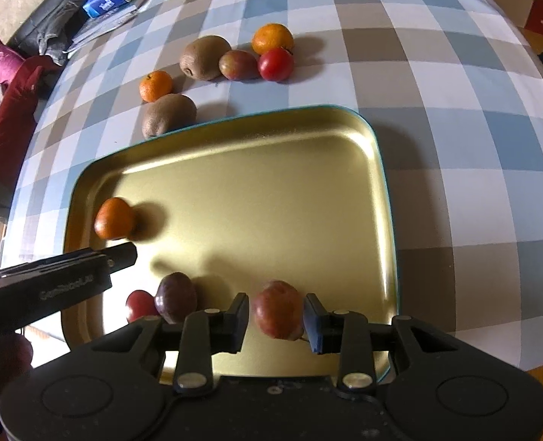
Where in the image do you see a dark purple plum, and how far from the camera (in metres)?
[176, 296], 0.199 metres

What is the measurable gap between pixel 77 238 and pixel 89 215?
3.1 centimetres

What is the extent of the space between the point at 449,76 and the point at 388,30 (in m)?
0.09

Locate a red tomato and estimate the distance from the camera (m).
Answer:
(140, 304), 0.210 m

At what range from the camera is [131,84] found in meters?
0.35

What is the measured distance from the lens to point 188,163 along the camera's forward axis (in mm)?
264

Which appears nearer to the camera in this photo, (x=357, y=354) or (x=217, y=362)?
(x=357, y=354)

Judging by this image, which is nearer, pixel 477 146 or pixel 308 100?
pixel 477 146

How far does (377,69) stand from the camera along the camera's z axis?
0.24 metres

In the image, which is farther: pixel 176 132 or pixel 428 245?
pixel 176 132

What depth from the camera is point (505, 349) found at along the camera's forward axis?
0.481ft

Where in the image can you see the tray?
(384, 171)

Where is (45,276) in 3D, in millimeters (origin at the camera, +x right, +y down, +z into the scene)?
(-97, 23, 90)

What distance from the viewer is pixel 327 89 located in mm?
251

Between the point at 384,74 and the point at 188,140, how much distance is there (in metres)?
0.20

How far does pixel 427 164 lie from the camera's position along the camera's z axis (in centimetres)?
20.7

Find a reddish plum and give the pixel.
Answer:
(278, 315)

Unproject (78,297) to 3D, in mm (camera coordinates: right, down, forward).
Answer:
(-92, 36, 108)

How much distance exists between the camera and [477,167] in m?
0.19

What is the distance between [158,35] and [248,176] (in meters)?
0.35

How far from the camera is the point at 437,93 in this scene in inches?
8.68
